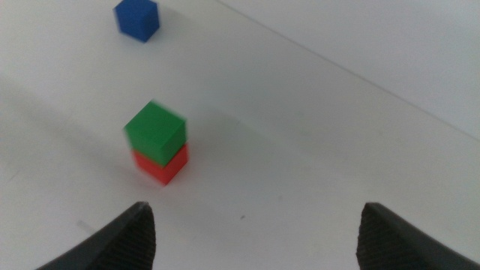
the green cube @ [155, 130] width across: 7 cm
